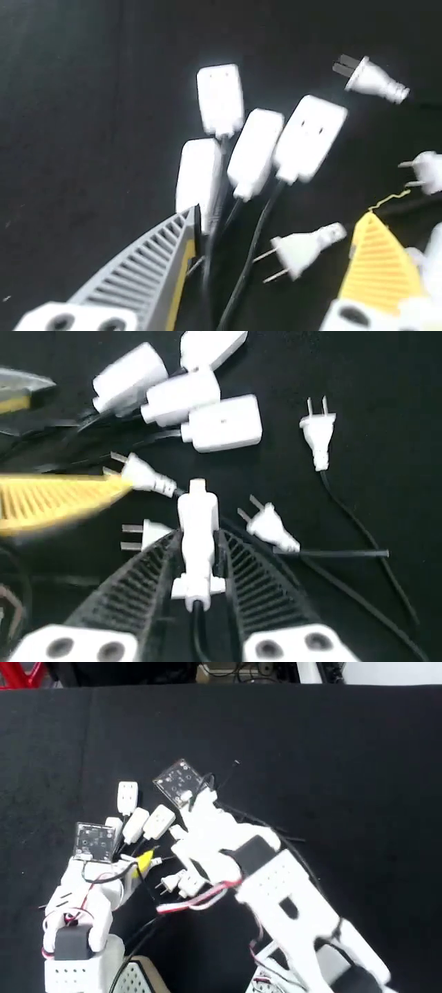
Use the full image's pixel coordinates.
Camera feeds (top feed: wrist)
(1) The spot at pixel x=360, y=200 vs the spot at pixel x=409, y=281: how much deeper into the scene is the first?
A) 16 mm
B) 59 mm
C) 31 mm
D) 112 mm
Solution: D
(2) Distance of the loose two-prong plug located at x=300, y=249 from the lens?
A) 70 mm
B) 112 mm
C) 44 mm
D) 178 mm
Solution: D
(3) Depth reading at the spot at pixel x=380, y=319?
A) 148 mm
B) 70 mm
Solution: B
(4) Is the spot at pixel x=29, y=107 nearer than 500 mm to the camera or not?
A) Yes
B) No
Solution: A
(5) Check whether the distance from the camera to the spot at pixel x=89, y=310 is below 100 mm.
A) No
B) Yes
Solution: B
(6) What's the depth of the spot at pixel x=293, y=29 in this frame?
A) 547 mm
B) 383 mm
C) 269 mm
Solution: C
